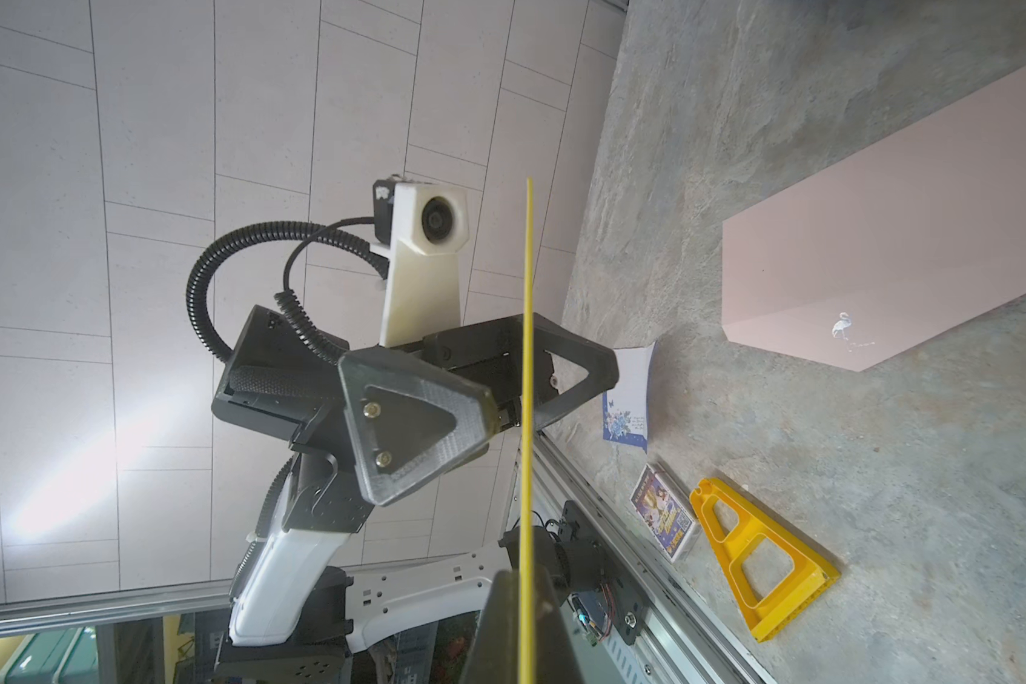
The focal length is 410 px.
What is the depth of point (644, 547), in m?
0.522
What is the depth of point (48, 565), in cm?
64.6
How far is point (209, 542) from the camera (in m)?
0.723
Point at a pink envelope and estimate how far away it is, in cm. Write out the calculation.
Location: (925, 231)
Opposite edges: (861, 150), (949, 328)
Size in the image = sqrt((949 - 861)^2 + (328 - 150)^2) = 199 px
Real size ≈ 14.8 cm
Distance from the camera = focal length * real size / size in the image = 410 * 14.8 / 199 = 30.5 cm
